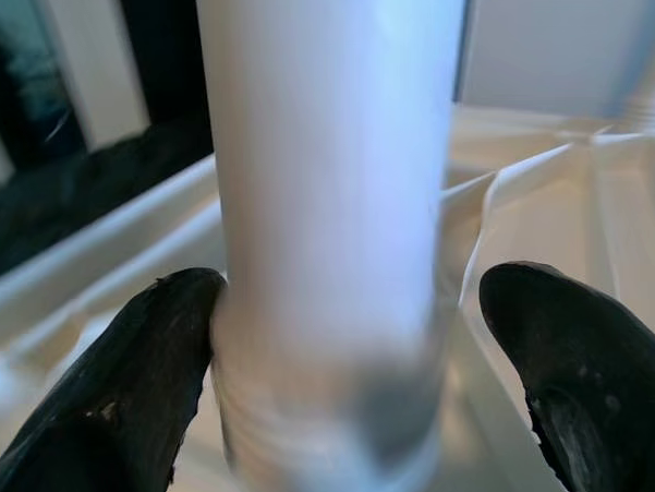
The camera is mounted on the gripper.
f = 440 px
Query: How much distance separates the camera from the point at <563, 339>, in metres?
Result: 0.073
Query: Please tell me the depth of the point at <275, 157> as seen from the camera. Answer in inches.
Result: 2.7
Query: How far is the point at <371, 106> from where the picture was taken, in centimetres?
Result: 6.5
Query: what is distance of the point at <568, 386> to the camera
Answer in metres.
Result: 0.070
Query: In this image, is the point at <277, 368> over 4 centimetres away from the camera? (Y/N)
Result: Y
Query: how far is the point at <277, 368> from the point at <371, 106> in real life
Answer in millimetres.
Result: 48
